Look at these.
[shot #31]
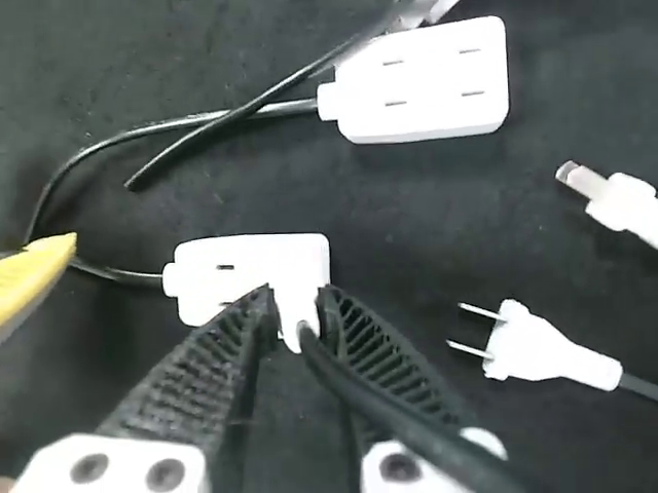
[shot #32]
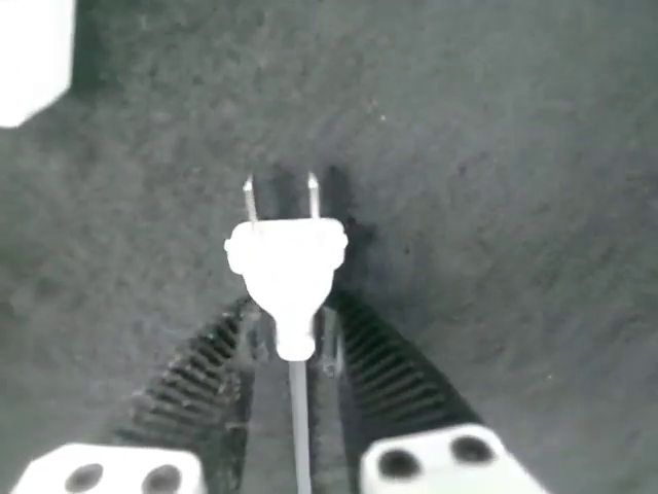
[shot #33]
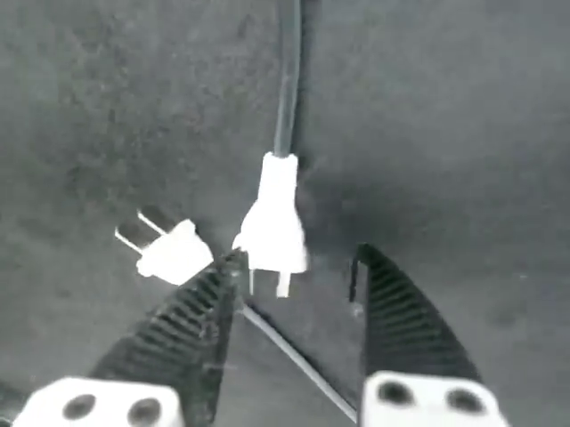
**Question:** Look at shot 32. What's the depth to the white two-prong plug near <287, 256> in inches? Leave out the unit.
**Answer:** 3.9

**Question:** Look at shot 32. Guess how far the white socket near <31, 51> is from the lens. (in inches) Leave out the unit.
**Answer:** 3.3

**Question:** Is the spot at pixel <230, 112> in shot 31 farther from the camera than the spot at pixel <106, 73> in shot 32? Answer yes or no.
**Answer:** yes

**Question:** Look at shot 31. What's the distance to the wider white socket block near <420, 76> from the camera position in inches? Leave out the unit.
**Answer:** 5.4

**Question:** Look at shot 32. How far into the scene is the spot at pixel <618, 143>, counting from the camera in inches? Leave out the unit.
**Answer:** 3.7

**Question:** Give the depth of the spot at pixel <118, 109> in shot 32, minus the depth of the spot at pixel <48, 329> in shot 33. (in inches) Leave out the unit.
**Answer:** -3.9

